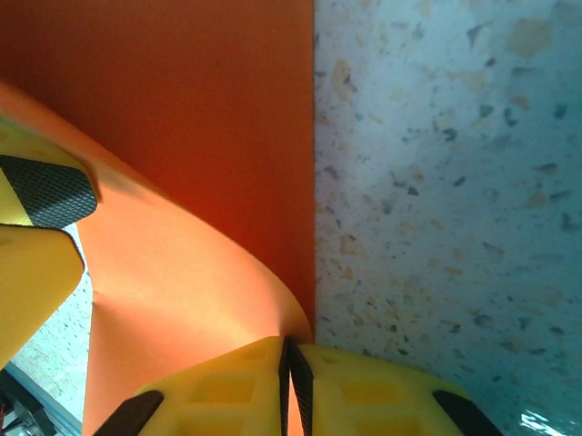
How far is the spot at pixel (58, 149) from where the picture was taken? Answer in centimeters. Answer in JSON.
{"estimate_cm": 10.4}
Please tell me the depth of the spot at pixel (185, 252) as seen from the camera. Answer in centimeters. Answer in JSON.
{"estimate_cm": 9.5}
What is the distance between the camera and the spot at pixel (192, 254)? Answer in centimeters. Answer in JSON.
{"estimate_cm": 9.4}
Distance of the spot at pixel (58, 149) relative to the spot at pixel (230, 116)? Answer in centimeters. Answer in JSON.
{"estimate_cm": 7.0}
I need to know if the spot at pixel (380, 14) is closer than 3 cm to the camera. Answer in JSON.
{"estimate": false}
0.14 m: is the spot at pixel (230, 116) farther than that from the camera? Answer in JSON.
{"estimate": false}
